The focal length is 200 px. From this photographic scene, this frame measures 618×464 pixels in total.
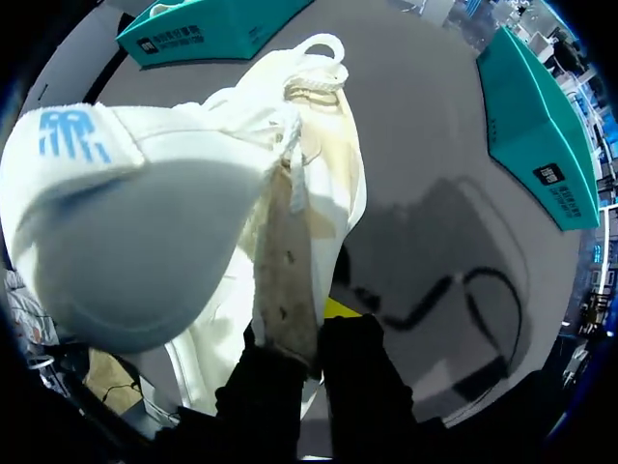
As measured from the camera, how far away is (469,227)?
21.2cm

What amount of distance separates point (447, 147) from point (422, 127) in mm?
45

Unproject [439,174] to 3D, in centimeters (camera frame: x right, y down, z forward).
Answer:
(16.1, -6.1, 21.9)

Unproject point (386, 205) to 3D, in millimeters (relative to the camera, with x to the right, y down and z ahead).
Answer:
(82, -19, 218)

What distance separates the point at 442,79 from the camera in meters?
0.232

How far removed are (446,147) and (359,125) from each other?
0.412ft

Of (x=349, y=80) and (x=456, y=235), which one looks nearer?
(x=456, y=235)

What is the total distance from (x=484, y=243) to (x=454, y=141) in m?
0.148

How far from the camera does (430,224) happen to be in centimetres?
21.5

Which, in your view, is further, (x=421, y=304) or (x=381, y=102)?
(x=381, y=102)

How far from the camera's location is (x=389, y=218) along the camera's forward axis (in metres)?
0.217

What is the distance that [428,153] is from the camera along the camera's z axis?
0.222 m

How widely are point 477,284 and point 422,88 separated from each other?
0.978 ft

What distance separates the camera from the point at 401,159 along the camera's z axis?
0.222 m

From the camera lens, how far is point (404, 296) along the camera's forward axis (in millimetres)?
209

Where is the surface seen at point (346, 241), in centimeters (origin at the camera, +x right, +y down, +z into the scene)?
(3.5, 2.0, 21.6)

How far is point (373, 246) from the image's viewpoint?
21.5cm

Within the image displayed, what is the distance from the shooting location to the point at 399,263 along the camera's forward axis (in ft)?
0.698

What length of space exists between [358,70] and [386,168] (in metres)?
0.164

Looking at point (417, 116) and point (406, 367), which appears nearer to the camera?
point (406, 367)

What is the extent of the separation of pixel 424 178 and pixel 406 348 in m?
0.214
